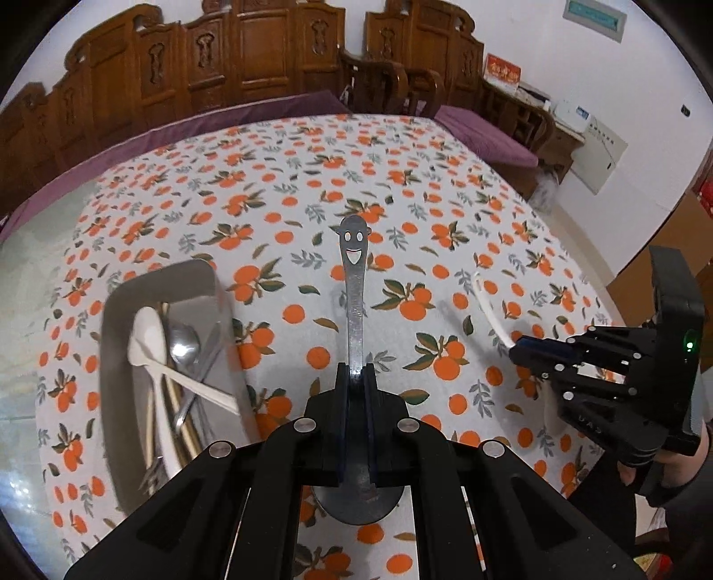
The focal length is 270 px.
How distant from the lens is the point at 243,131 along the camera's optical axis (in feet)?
1.508

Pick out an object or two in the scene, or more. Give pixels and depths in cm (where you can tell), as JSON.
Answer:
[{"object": "white plastic spoon", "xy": [488, 308]}, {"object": "grey tray", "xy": [156, 286], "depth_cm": 20.9}, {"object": "desk", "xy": [446, 179], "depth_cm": 42.9}, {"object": "metal spoon", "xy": [185, 344], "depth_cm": 20.4}]

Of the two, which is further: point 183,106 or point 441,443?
point 183,106

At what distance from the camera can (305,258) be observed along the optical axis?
292 millimetres

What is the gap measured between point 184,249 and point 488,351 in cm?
36.3

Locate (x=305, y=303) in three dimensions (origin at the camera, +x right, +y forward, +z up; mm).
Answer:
(-49, 262, 0)

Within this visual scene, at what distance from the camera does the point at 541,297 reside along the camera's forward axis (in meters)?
0.311

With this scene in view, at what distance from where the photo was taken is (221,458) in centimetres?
6.2

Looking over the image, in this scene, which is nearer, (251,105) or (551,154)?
(251,105)

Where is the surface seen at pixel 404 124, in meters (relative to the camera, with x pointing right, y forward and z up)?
(0.118, 0.559, 0.437)

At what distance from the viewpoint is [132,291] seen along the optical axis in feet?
0.639

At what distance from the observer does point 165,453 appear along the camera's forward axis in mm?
151

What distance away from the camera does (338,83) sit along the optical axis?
92.4 cm

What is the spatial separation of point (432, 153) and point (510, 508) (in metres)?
0.577

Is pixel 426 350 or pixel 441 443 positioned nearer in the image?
pixel 441 443

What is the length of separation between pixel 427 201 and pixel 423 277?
0.494 feet

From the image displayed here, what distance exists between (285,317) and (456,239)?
0.241 metres

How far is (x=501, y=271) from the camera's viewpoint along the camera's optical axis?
32.4 cm
